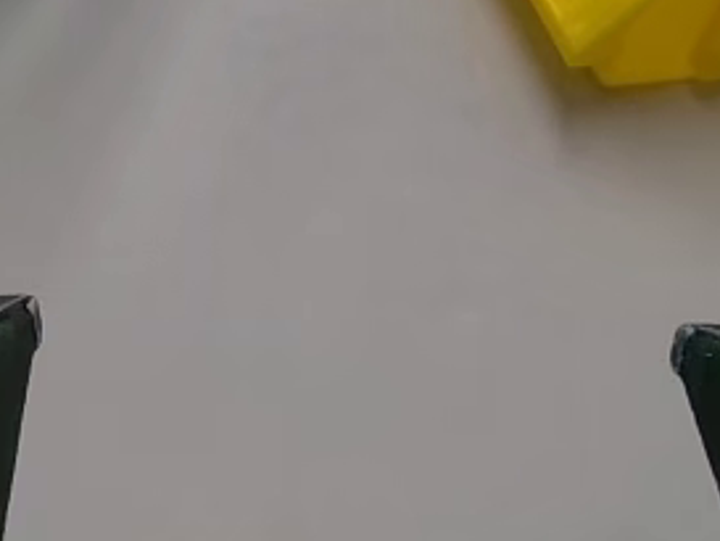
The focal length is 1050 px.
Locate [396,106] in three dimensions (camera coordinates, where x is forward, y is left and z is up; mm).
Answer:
(317, -11, 49)

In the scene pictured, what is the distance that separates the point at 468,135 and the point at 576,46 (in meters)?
0.040

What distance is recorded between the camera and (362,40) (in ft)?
1.092

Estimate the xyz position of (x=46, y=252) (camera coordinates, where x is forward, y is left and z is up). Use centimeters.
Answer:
(26.7, 8.2, 0.5)

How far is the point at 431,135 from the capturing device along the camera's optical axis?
1.017ft

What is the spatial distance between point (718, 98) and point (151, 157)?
17.8 cm

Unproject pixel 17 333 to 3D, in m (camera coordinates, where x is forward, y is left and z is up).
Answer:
(0.094, 0.032, -0.006)

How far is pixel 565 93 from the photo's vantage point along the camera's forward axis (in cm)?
32.8

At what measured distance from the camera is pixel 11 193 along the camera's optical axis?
0.910 feet

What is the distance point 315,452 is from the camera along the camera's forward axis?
241 millimetres

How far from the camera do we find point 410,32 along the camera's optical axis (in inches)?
13.31

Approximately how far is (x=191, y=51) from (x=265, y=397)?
0.413 feet

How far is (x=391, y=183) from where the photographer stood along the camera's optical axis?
0.297 m

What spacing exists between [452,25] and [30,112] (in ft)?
0.451

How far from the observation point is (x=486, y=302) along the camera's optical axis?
27.5 cm

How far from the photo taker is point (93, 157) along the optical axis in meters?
0.290
